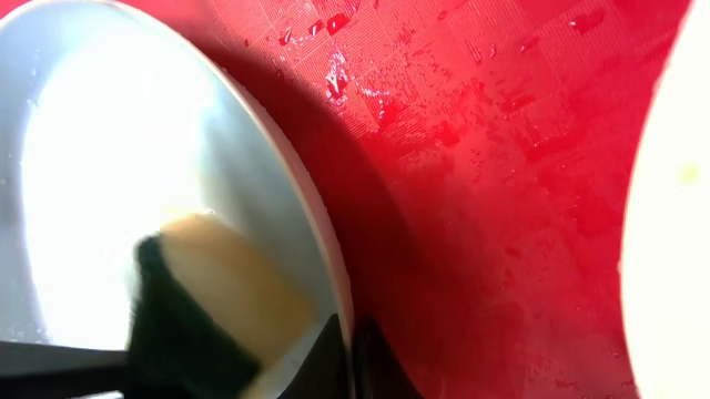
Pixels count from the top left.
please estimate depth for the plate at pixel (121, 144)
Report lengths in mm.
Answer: It's about 122 mm away.
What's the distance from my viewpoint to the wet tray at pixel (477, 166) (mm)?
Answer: The camera is 81 mm from the wet tray at pixel (477, 166).
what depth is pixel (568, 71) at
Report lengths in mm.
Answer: Its depth is about 71 mm.
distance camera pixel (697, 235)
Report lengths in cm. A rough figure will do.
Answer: The camera is 7 cm from pixel (697, 235).
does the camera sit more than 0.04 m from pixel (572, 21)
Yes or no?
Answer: Yes
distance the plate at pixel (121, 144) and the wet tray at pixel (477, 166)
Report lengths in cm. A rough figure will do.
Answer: Just about 12 cm.
